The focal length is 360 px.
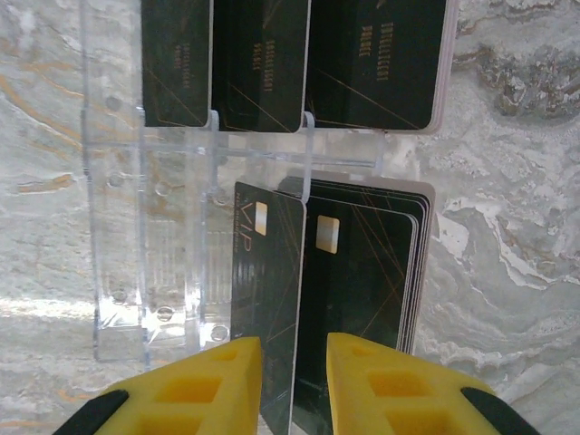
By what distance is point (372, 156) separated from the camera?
211mm

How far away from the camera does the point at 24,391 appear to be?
7.25 inches

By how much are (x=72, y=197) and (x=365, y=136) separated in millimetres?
160

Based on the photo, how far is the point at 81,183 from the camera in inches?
6.76

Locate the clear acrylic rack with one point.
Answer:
(155, 227)

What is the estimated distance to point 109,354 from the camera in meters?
0.19

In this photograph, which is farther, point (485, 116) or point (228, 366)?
point (485, 116)

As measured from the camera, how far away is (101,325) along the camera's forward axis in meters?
0.19

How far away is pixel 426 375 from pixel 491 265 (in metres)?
0.22

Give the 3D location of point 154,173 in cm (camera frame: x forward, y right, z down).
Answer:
(17.9, -6.9, -2.3)

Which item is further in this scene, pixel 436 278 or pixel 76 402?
pixel 436 278

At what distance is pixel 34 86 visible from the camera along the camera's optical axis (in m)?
0.16

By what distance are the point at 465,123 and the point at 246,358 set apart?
0.21 metres

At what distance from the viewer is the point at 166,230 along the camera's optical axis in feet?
0.61

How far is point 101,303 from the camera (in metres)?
0.19

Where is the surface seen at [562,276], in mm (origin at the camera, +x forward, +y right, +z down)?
(274, 212, 46)

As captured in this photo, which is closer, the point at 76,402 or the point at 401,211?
the point at 401,211

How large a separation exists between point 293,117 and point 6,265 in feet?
0.54
